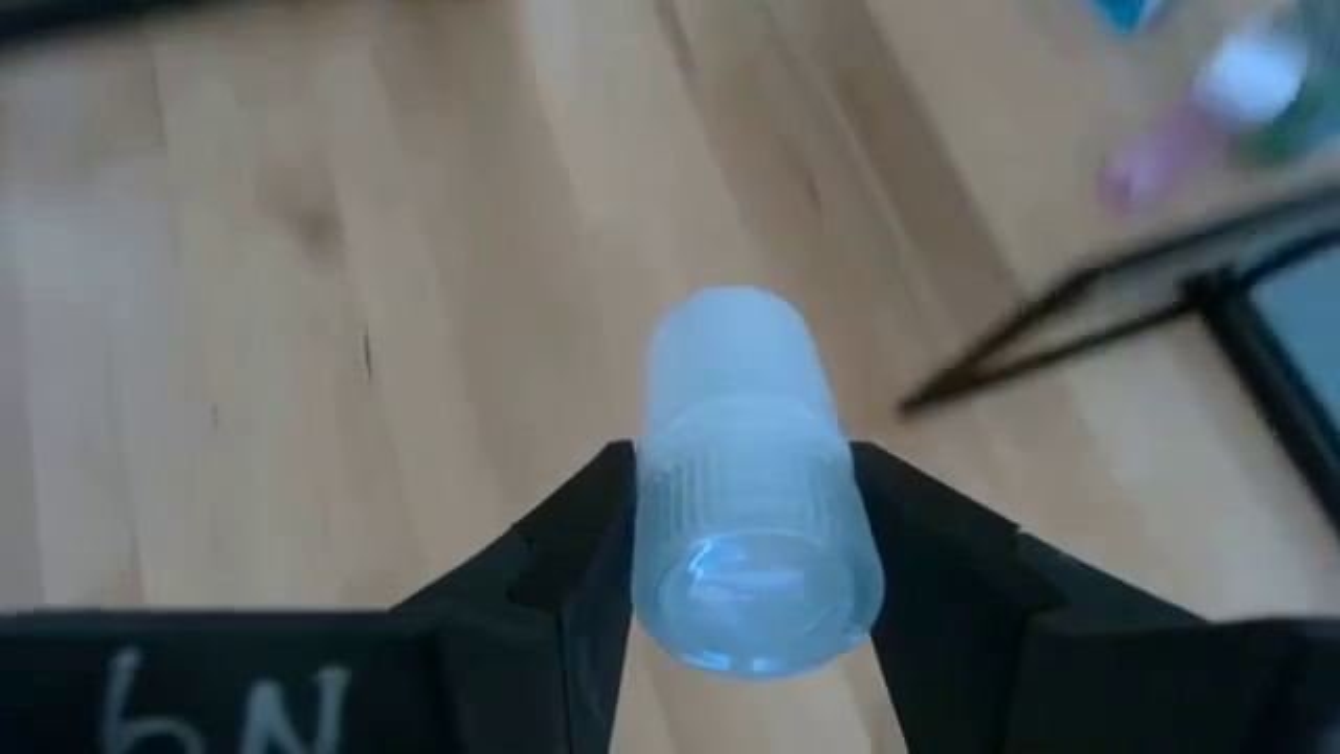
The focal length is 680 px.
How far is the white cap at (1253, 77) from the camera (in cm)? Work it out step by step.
True size ≈ 2.7 cm
Opposite edges: (1221, 48), (1286, 108)
Size in pixels = √((1286 - 1221)² + (108 - 48)²) = 88 px
Distance from the camera = focal length × true size / size in pixels = 680 × 2.7 / 88 = 20.9 cm
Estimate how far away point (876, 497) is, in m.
0.088
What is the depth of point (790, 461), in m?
0.088
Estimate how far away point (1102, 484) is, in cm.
37.8
